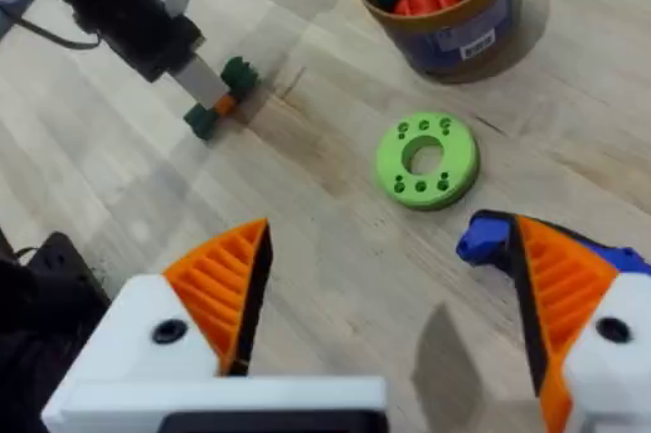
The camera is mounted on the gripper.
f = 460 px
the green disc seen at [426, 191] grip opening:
0.09 metres
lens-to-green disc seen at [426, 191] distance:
0.38 metres
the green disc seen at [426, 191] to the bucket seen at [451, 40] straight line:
0.12 metres
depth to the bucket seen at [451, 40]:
0.37 metres
